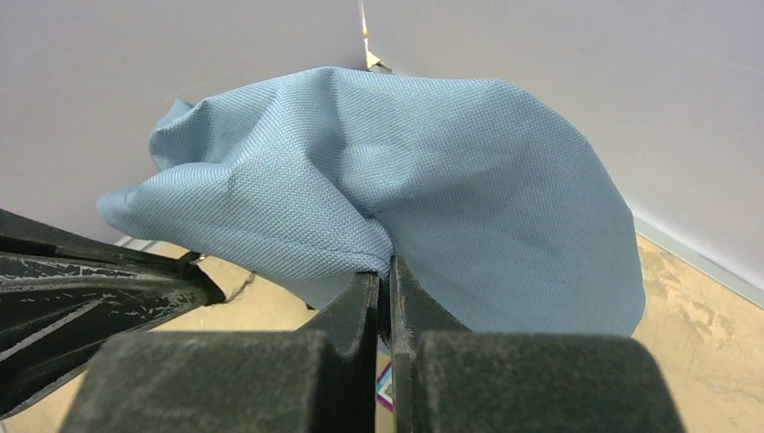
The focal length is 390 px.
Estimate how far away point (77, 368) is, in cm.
14.6
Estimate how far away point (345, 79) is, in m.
0.149
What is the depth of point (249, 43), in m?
0.581
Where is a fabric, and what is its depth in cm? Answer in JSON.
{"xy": [335, 167], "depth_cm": 13.9}
